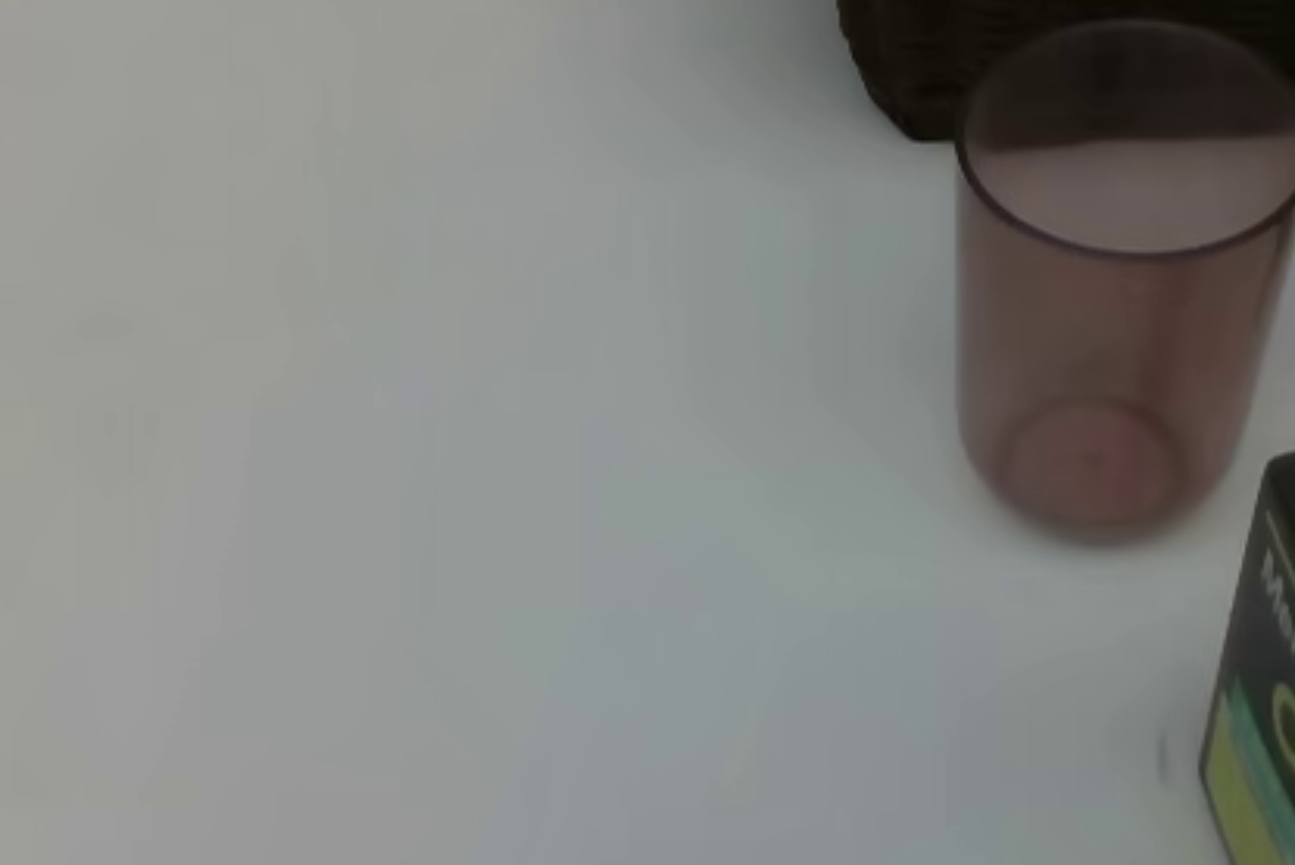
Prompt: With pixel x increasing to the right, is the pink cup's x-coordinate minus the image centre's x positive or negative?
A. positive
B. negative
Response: A. positive

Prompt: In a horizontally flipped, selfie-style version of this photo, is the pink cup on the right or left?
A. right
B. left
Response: B. left

